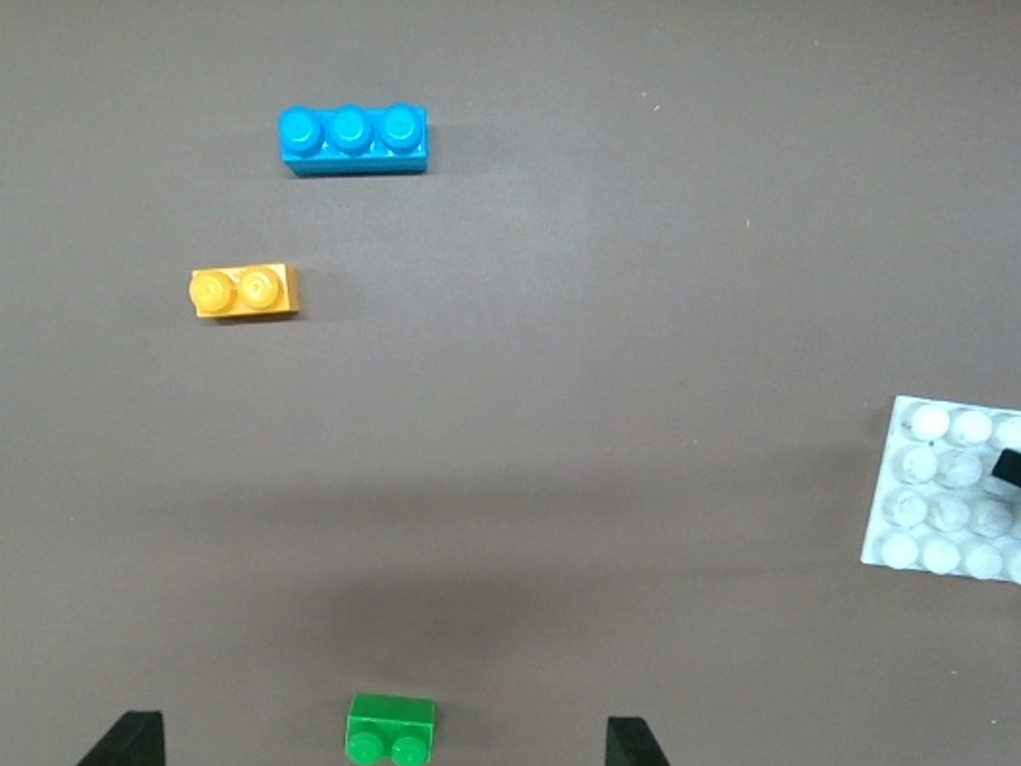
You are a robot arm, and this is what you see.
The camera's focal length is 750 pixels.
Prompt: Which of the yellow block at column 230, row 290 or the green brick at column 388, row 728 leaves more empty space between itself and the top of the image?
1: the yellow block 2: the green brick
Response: 2

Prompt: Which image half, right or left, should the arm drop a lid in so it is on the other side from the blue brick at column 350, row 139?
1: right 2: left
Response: 1

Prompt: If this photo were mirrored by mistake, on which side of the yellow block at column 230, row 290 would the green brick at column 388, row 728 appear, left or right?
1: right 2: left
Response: 2

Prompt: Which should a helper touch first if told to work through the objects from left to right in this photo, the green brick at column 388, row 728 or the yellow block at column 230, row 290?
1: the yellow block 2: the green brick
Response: 1

